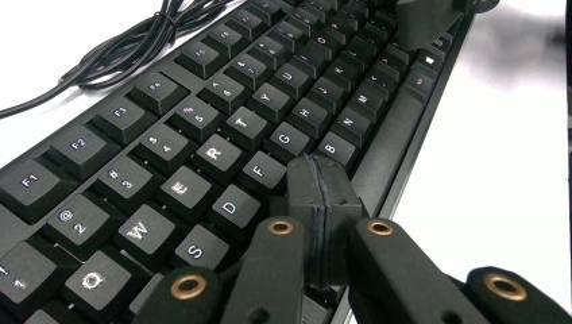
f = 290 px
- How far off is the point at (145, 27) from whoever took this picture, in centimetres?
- Maybe 16.2 cm.
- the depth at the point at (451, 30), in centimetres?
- Around 20.4 cm.
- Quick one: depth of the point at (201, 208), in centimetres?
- Approximately 10.7 cm.
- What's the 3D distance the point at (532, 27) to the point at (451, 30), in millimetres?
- I get 116 mm.
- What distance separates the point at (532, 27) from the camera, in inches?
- It's about 10.1 in away.
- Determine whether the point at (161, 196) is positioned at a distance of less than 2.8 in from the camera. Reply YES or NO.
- NO
